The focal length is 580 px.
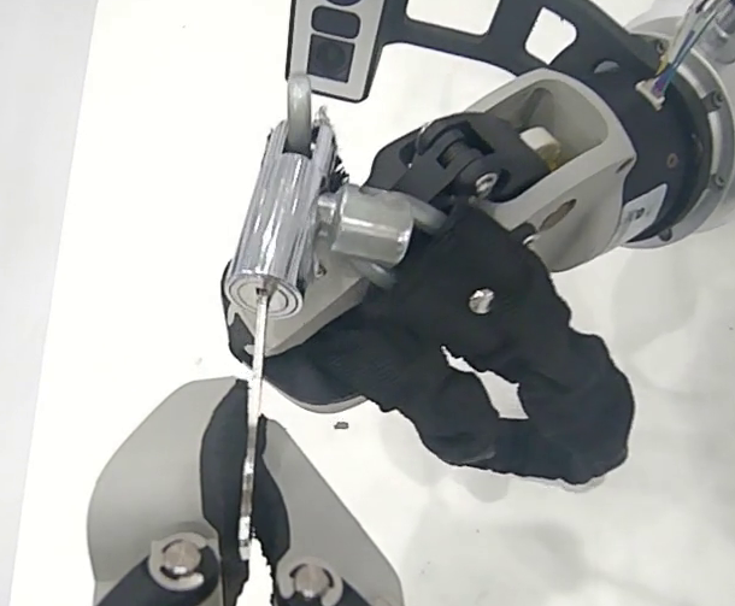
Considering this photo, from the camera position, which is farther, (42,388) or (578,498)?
(42,388)

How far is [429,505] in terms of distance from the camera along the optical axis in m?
0.35

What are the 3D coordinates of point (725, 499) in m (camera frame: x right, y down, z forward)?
(0.184, 0.100, 0.312)

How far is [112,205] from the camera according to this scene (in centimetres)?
54.3

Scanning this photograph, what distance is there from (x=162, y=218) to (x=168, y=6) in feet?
0.79

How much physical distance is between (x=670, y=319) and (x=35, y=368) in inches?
55.94

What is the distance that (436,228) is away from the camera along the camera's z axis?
0.544 feet

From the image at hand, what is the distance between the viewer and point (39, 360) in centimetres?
135.5

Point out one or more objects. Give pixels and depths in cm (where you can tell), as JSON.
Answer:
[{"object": "flat metal key", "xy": [252, 422]}, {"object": "silver cylinder lock", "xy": [277, 227], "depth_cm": 13.9}]

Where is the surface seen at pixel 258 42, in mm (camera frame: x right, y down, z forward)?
(-97, -227, 548)

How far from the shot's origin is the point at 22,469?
4.106ft

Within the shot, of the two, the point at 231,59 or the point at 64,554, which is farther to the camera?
the point at 231,59

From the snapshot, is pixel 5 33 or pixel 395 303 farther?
pixel 5 33

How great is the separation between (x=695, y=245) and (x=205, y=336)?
0.33 metres

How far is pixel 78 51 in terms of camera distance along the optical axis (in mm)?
1697

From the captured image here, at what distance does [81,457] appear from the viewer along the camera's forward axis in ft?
1.47

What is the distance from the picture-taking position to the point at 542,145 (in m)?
0.20

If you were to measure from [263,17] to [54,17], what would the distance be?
162.9 centimetres
